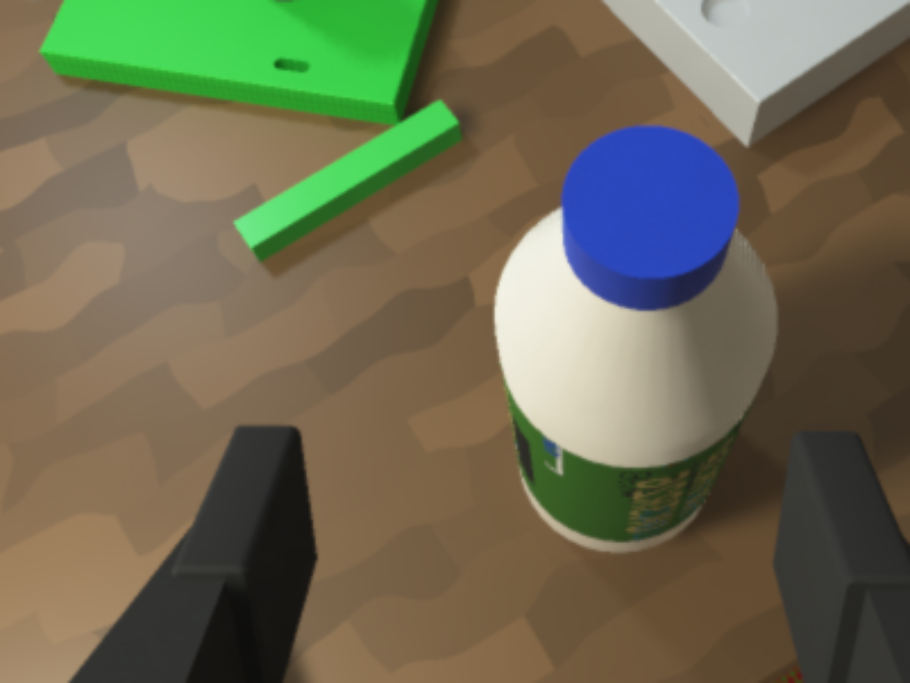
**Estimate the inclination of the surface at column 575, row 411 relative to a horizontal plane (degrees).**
61 degrees.

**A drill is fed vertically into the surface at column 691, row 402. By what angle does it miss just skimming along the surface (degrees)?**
29 degrees.

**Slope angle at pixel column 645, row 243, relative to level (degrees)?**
0 degrees.

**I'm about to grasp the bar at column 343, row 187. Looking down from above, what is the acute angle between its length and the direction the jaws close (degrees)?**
36 degrees.

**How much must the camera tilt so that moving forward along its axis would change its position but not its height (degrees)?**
67 degrees.

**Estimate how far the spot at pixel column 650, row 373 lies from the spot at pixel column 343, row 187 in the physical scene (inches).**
7.1 inches.

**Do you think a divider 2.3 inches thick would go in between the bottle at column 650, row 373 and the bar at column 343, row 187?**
Yes.

